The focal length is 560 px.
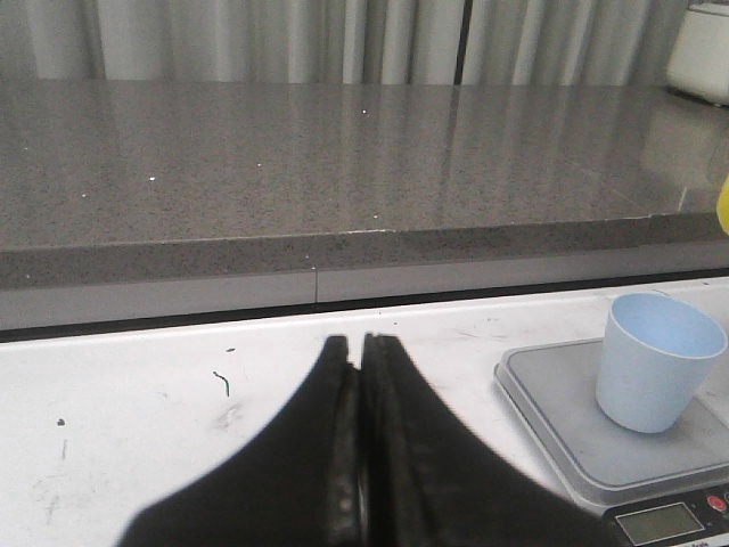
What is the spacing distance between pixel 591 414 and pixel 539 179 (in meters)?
0.343

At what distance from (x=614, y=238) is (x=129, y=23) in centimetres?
87.4

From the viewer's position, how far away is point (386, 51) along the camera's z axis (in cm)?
110.4

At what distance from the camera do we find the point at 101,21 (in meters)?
0.983

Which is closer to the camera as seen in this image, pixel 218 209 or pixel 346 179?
pixel 218 209

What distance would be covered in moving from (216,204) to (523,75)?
83.2 cm

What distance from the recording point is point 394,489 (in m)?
0.072

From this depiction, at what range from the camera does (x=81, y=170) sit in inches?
25.15

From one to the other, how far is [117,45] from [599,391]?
971 mm

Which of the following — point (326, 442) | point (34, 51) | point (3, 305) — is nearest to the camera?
point (326, 442)

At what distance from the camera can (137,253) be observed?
1.659 ft

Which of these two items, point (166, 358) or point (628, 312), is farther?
point (166, 358)

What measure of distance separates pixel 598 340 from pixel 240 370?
0.324m

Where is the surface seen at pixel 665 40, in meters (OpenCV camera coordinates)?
(0.648, -0.448, 1.216)

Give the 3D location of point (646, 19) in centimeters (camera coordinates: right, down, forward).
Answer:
(58.1, -47.2, 116.6)

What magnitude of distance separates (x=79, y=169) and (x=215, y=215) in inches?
8.08

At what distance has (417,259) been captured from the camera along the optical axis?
1.891 feet

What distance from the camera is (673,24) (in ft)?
3.938

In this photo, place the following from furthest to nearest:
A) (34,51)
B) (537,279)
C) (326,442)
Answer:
(34,51), (537,279), (326,442)

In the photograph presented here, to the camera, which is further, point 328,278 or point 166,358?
point 328,278

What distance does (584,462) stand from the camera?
0.387 meters

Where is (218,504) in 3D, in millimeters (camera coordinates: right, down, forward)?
(-16, 28, 62)

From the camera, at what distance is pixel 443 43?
3.661ft
